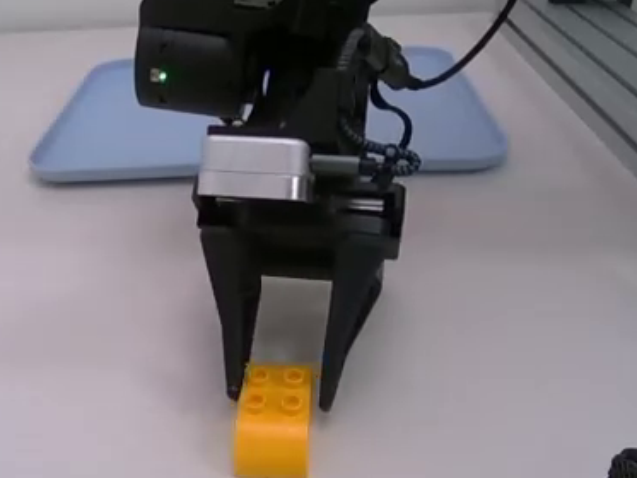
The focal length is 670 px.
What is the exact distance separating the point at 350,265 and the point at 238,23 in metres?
0.12

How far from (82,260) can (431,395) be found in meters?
0.24

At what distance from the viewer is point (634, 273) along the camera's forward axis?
1.348 ft

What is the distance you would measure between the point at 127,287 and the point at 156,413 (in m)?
0.11

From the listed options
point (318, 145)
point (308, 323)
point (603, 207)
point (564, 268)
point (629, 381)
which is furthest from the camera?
point (603, 207)

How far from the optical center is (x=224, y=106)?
0.31 m

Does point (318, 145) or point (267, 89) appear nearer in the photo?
point (318, 145)

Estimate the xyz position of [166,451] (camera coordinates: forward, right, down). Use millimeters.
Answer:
(297, -69, 97)

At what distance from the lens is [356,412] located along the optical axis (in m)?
0.32

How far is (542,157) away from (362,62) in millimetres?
277

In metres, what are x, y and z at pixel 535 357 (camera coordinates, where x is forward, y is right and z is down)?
(0.350, 0.111, 0.061)

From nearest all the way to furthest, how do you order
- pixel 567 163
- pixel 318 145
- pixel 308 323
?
pixel 318 145
pixel 308 323
pixel 567 163

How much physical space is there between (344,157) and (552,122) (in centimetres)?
38.9

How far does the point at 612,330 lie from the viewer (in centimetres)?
36.8

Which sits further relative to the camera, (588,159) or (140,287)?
(588,159)

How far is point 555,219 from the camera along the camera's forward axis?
46.3cm

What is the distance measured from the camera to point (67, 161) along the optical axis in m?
0.53

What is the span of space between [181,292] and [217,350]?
5.8 centimetres

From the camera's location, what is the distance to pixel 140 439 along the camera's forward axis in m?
0.30

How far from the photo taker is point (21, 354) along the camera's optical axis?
0.35 meters

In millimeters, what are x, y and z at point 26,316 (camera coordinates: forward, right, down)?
(376, -170, 45)

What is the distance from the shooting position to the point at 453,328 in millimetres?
369

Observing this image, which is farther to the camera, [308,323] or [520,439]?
[308,323]
